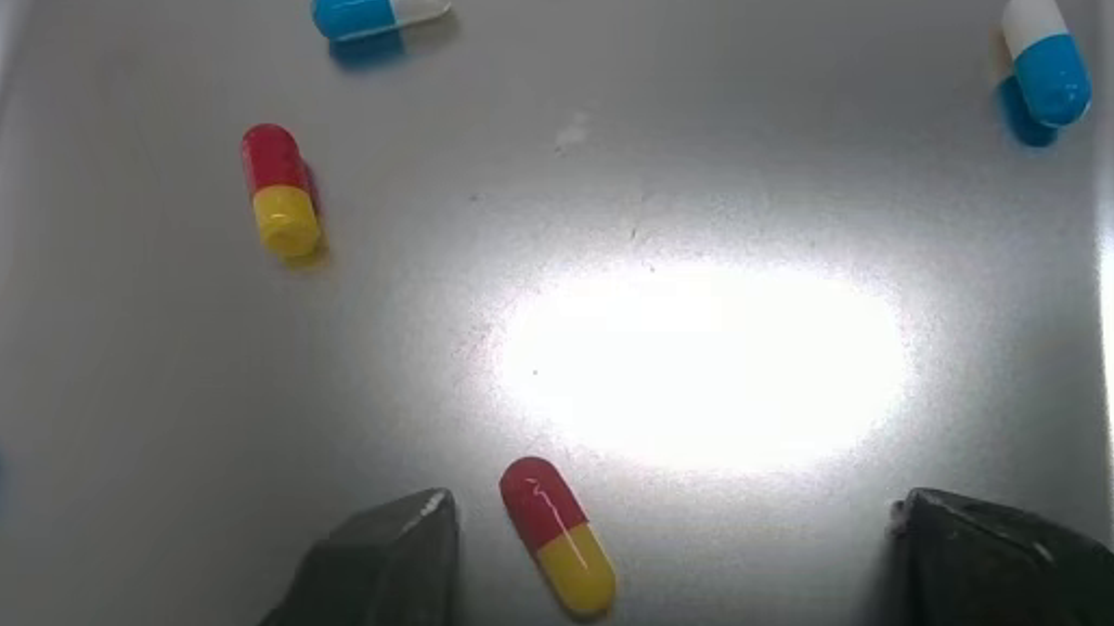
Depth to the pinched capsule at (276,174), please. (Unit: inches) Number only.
4.4
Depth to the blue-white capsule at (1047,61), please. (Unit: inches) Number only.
4.5
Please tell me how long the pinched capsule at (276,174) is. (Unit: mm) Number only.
19
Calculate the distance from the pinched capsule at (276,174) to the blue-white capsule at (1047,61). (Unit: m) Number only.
0.105
